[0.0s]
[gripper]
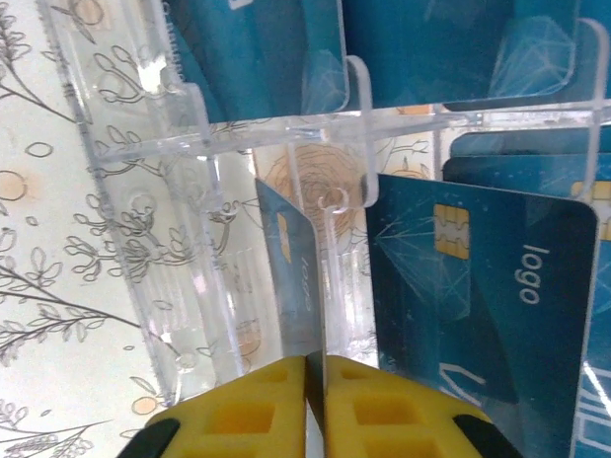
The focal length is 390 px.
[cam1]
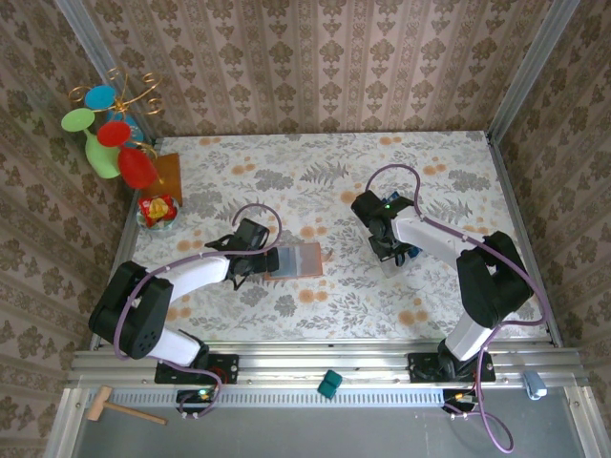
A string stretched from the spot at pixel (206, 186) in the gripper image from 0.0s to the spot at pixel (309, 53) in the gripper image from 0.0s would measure 7.5 centimeters.
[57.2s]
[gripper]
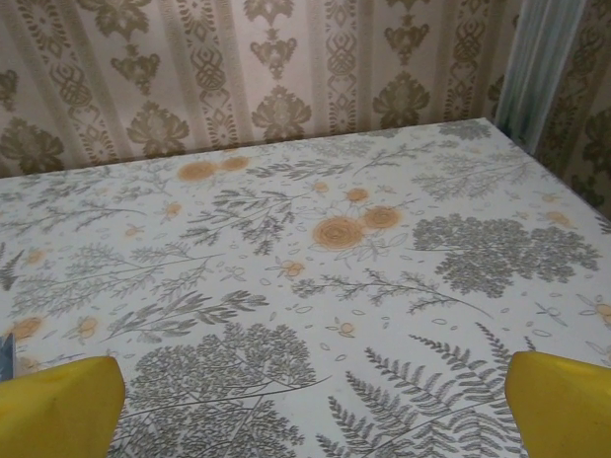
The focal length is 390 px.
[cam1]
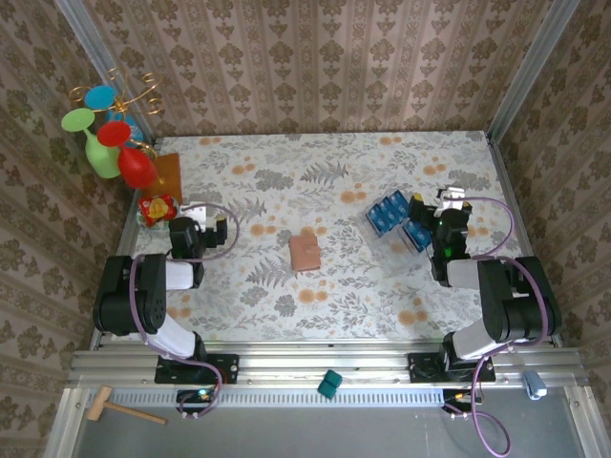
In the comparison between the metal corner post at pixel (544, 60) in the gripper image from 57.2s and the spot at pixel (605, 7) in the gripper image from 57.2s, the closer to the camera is the spot at pixel (605, 7) in the gripper image from 57.2s.
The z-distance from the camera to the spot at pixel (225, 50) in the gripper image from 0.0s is 8.0 centimeters.
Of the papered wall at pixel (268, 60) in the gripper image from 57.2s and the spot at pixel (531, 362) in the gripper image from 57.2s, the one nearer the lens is the spot at pixel (531, 362) in the gripper image from 57.2s.
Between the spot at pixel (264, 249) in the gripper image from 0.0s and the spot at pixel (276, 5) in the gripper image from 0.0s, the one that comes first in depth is the spot at pixel (276, 5) in the gripper image from 0.0s.
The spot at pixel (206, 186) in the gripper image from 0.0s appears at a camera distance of 13.2 centimeters.
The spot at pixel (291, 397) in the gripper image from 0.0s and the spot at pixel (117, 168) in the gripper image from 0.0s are 9.1 centimeters apart.
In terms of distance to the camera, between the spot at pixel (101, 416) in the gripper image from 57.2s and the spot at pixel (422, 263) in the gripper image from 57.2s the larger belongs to the spot at pixel (422, 263) in the gripper image from 57.2s.
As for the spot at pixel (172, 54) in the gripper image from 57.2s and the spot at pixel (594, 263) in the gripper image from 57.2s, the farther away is the spot at pixel (172, 54) in the gripper image from 57.2s.
